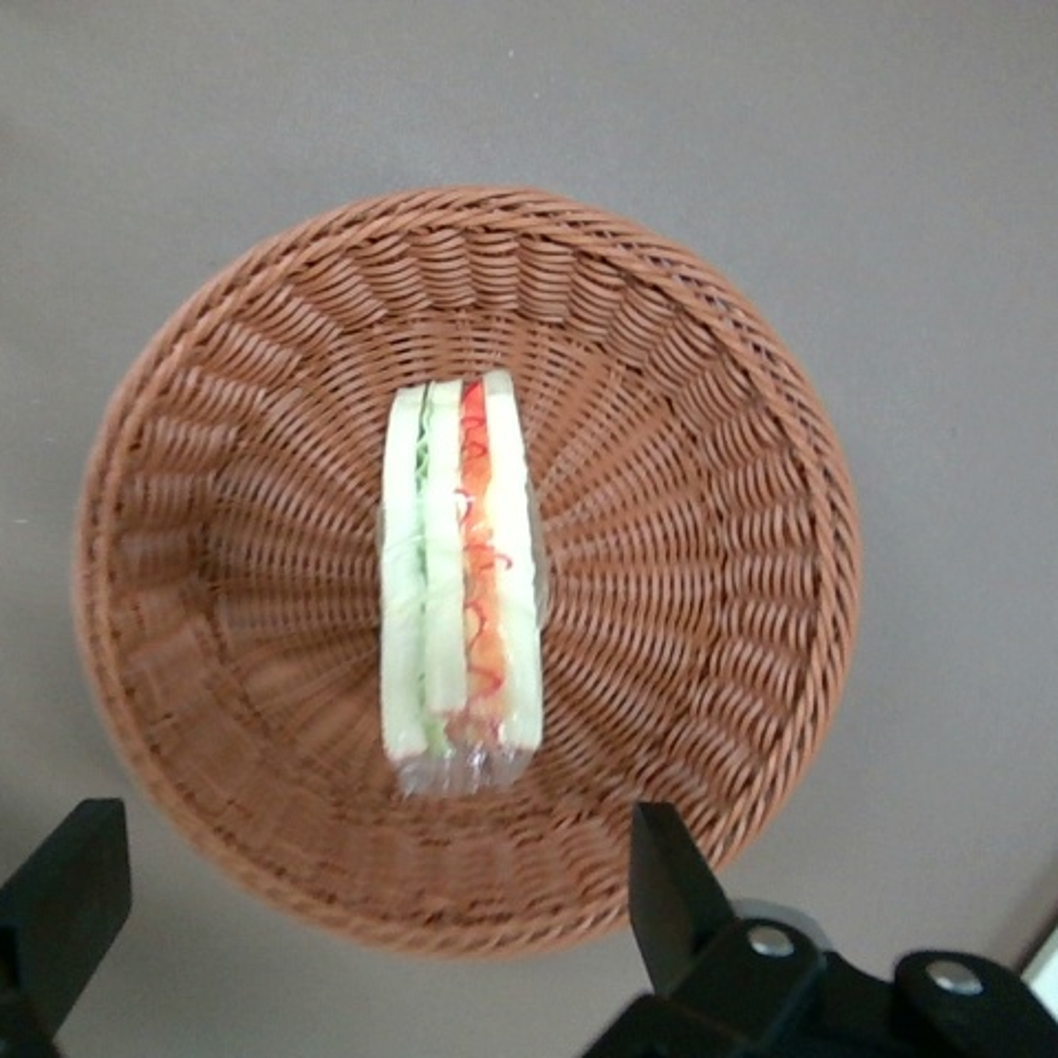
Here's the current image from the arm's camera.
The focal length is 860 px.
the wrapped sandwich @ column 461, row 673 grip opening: 0.05 meters
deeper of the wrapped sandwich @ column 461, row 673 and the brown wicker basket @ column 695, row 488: the brown wicker basket
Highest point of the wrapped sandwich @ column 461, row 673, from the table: 0.13 meters
